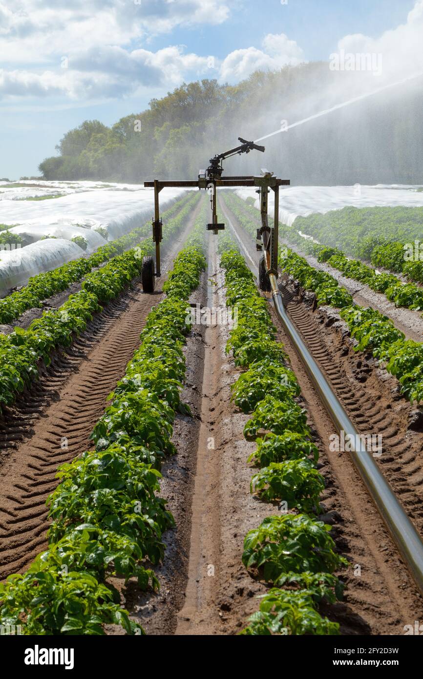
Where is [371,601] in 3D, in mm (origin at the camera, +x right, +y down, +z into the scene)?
(1275, 2082, 4574)

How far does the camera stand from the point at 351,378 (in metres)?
9.58

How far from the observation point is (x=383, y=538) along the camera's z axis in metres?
5.41

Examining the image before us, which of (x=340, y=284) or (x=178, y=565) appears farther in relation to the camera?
(x=340, y=284)

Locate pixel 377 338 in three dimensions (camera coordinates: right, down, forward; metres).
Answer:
(2.75, -0.02, 9.51)

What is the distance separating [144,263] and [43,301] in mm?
3014

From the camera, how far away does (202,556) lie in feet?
17.5

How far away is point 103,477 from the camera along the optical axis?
5098 mm

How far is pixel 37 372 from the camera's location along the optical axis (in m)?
9.44

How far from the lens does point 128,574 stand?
4.26m

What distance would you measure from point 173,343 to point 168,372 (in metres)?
1.58

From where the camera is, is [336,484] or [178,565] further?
[336,484]

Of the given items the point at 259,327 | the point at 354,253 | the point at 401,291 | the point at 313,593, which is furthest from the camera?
the point at 354,253

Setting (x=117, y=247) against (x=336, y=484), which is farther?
(x=117, y=247)

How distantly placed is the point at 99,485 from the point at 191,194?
60499 millimetres

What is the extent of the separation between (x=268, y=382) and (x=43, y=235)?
1792 centimetres

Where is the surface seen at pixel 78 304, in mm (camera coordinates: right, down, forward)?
(-2927, -782, 12711)

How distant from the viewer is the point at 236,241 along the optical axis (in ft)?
84.3

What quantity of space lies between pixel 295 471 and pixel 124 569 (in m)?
1.84

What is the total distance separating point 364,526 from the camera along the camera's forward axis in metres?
5.62

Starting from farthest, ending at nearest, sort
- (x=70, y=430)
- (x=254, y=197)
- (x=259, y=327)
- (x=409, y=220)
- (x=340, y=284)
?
(x=254, y=197) → (x=409, y=220) → (x=340, y=284) → (x=259, y=327) → (x=70, y=430)

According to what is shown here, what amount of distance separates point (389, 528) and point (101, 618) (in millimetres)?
3022

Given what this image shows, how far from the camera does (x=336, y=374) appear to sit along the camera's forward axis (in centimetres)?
986
